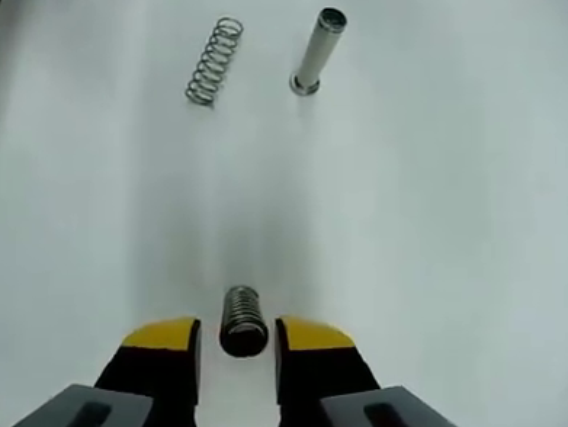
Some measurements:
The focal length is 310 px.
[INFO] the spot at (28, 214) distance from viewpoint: 127 millimeters
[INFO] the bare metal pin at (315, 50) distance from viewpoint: 120 millimeters
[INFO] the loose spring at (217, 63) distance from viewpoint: 151 millimeters
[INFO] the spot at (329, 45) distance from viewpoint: 116 millimeters
